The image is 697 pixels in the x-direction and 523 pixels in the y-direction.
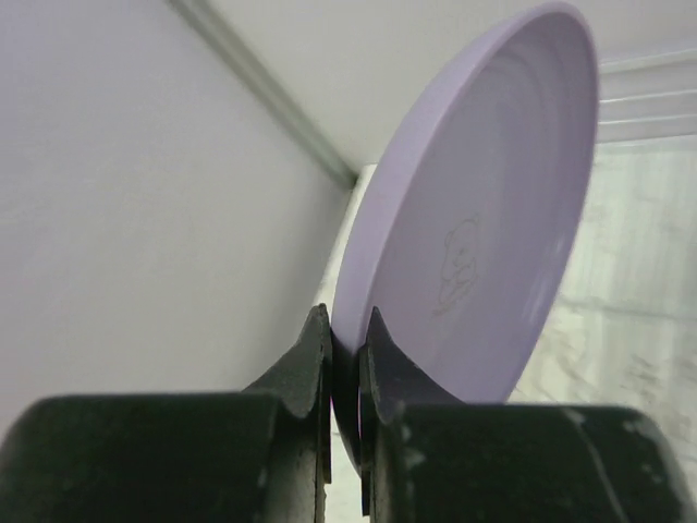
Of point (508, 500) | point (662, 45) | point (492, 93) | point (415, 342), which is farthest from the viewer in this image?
point (662, 45)

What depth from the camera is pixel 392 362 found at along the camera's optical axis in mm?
94

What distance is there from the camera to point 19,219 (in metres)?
0.38

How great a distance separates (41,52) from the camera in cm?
37.9

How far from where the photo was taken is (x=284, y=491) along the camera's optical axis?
42mm

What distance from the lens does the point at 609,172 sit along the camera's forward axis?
0.47 m

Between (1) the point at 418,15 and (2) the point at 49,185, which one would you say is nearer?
(2) the point at 49,185

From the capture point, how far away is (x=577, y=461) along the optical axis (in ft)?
0.10

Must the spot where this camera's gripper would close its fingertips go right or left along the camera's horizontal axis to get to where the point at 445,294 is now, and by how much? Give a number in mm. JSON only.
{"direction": "right", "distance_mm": 43}

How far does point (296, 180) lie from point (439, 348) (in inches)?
19.19

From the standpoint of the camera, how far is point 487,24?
411 mm

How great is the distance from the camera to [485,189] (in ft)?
0.61

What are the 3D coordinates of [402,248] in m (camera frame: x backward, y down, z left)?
(-0.152, -0.005, -0.017)

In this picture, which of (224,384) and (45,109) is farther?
(224,384)

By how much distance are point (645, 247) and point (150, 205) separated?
20.32 inches

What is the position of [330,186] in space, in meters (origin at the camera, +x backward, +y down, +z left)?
(-0.708, -0.126, 0.040)

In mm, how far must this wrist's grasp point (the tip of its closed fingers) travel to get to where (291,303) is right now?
515

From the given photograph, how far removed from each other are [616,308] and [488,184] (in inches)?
11.88

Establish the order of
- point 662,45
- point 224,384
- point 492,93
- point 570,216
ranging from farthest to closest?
point 224,384 > point 662,45 > point 570,216 > point 492,93

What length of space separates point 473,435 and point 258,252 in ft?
1.91

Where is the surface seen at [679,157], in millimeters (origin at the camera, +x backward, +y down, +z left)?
(-437, -109, -336)

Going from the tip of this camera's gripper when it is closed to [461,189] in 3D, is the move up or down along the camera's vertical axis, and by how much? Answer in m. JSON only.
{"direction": "up", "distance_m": 0.048}

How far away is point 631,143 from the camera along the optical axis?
1.543 ft

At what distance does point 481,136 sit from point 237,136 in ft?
1.48

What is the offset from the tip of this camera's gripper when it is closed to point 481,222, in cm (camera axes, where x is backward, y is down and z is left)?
(-4.5, -3.7, -5.9)

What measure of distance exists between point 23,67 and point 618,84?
0.56 m

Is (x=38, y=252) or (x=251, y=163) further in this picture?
(x=251, y=163)
